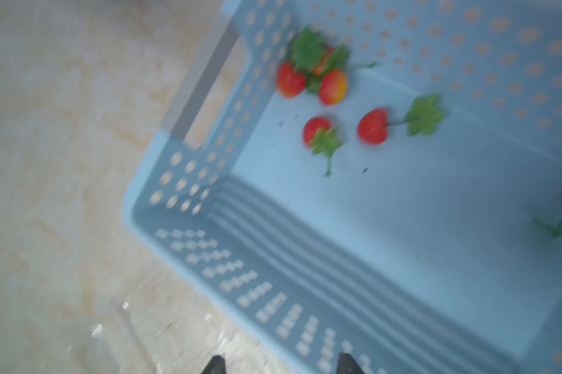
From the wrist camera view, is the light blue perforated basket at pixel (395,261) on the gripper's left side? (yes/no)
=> No
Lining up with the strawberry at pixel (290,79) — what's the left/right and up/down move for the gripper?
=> 0.005 meters right and 0.094 meters up should do it.
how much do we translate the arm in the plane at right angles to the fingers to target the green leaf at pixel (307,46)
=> Shift 0.018 meters right and 0.116 meters up.
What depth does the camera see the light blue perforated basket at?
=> Looks like 0.192 meters.
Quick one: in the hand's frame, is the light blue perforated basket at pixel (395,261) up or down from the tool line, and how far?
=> For the arm to point straight at the light blue perforated basket at pixel (395,261), its up/down shift in the gripper's frame is 0.027 meters down.
